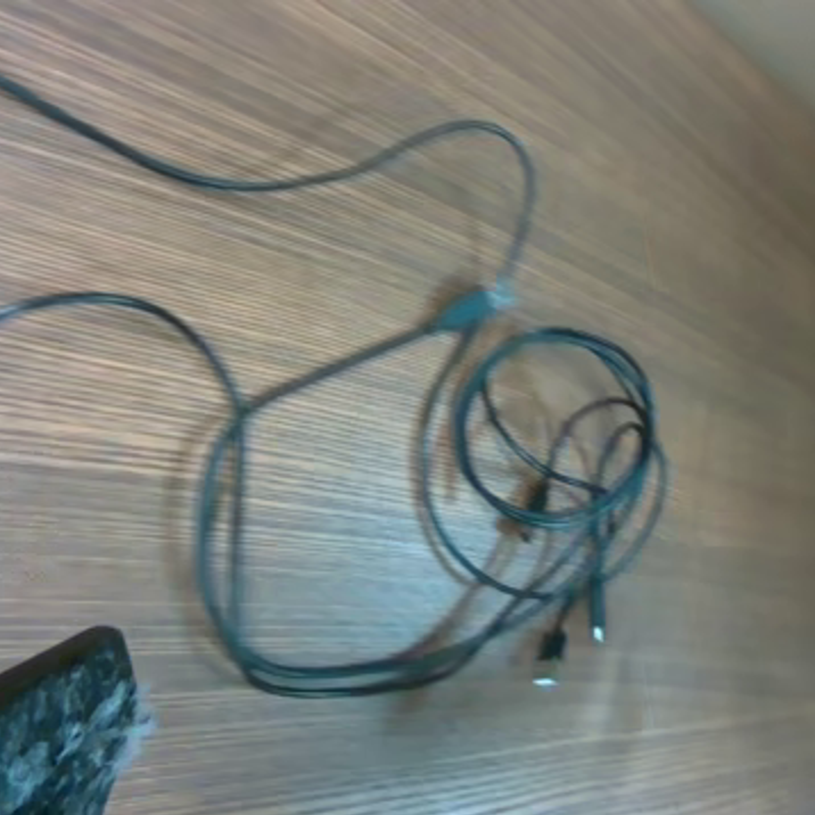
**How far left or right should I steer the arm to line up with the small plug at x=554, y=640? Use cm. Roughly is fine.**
3 to the right

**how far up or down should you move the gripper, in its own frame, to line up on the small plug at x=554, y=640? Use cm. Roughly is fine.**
22 down

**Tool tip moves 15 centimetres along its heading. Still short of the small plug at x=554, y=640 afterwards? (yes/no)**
yes

